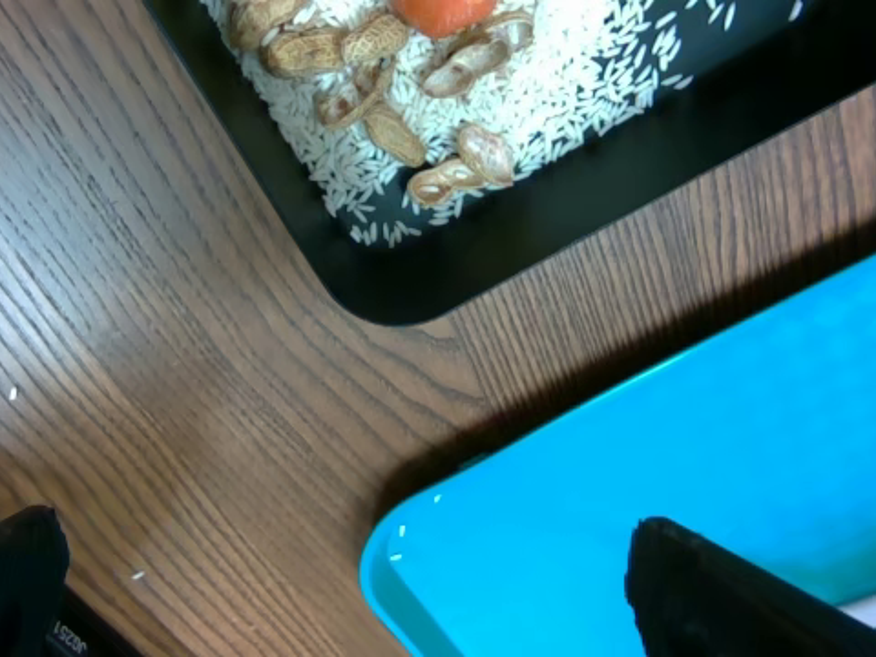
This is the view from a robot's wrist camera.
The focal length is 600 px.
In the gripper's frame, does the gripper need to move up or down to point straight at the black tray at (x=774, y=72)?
Up.
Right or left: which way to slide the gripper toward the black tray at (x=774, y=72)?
Right.
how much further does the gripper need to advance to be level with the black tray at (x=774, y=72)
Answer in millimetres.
117mm.
